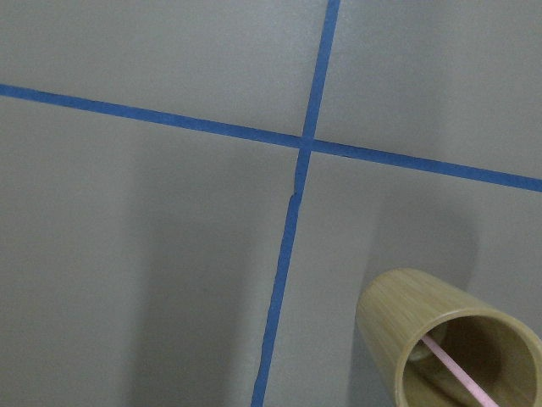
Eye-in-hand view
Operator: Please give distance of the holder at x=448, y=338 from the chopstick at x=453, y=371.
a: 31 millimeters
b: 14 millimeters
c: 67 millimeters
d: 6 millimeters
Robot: c
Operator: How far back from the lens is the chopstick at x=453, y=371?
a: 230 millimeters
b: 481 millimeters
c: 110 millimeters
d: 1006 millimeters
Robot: a
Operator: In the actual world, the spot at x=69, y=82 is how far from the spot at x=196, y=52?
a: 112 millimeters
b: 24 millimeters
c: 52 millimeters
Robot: a
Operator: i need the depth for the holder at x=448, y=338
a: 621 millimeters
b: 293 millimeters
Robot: b
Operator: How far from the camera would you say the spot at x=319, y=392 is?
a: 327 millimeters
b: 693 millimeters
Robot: a
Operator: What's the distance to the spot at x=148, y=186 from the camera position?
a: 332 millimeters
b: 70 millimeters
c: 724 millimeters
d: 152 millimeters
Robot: a
